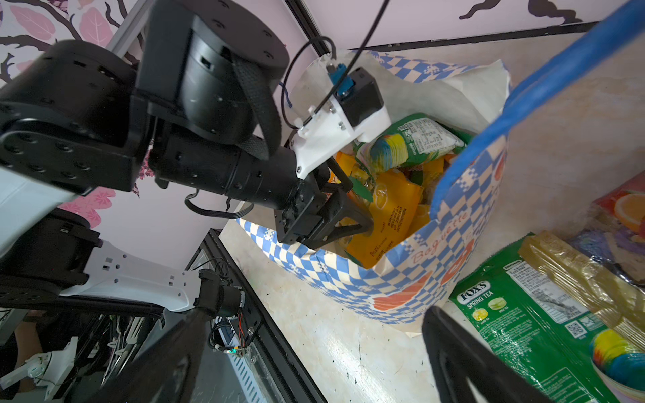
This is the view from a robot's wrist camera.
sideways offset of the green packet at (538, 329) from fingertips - 24 centimetres to the right.
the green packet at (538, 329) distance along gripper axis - 10 centimetres.
